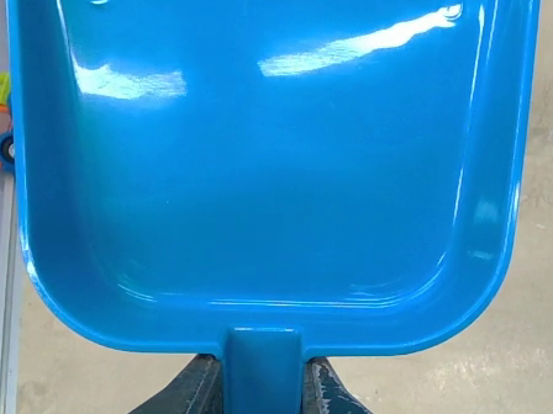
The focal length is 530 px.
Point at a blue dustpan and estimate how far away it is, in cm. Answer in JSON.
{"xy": [272, 113], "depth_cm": 13.1}
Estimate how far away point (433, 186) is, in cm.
13.4
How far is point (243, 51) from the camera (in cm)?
12.8
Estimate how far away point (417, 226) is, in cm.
13.7
